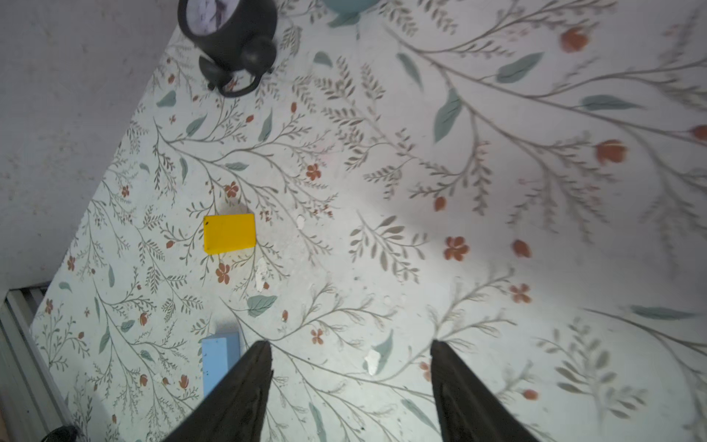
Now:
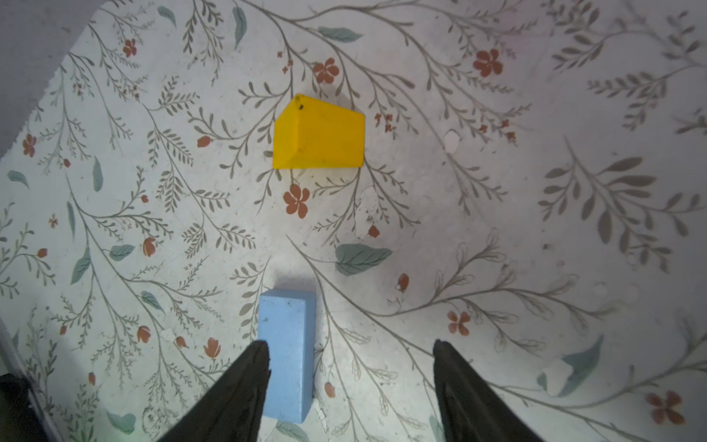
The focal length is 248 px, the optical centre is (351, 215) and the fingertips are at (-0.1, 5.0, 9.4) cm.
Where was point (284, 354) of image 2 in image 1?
[217, 375]
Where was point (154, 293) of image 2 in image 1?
[148, 350]
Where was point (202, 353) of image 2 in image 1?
[178, 386]
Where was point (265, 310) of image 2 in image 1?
[205, 349]
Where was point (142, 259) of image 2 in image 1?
[139, 328]
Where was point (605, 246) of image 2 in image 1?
[386, 273]
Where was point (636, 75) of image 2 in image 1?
[386, 168]
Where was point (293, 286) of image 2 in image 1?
[226, 329]
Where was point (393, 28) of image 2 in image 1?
[263, 158]
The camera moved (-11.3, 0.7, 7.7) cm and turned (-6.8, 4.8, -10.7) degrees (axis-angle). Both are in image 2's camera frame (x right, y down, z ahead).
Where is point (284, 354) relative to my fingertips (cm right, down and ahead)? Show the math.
Same point in image 1: (217, 375)
Lens distortion: small
Without the rotation = (217, 375) rotated by (6.8, -4.8, 10.7) degrees = (173, 315)
Parallax in x = 173 - 284 = -111 px
Pixels from centre = 173 - 351 = -178 px
Depth = (focal length · move right - pixels from centre · move ahead) / parallax = (248 · (-11.3) - (-178) · 7.7) / (-111) = (-2802.4 - (-1370.6)) / (-111) = -1431.8 / (-111) = 12.9 cm
Right of the camera ≈ -3.5 cm
Down from the camera ≈ 6.8 cm
Offset = (right, down, depth) - fingertips = (-3.5, 6.8, 12.9) - (-0.1, 5.0, 9.4) = (-3.4, 1.8, 3.5) cm
Between the fingers? no
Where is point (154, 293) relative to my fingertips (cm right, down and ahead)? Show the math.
Same point in image 1: (148, 350)
Lens distortion: small
Without the rotation = (148, 350) rotated by (6.8, -4.8, 10.7) degrees = (102, 281)
Parallax in x = 102 - 154 = -52 px
Pixels from centre = 102 - 351 = -249 px
Depth = (focal length · move right - pixels from centre · move ahead) / parallax = (248 · (-11.3) - (-249) · 7.7) / (-52) = (-2802.4 - (-1917.3)) / (-52) = -885.1 / (-52) = 17.0 cm
Right of the camera ≈ -13.5 cm
Down from the camera ≈ 5.0 cm
Offset = (right, down, depth) - fingertips = (-13.5, 5.0, 17.0) - (-0.1, 5.0, 9.4) = (-13.4, 0.0, 7.6) cm
Between the fingers? no
